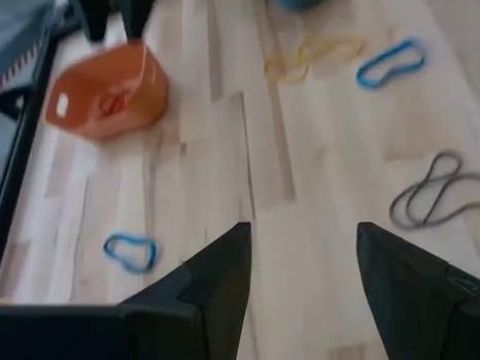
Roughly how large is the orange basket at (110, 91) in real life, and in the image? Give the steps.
True size ≈ 16.4 cm
Edge pixels: (46, 114), (165, 74)
Apparent size = √((165 - 46)² + (114 - 74)²) = 126 px
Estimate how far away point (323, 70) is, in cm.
37.1
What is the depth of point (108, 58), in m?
0.447
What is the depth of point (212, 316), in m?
0.064
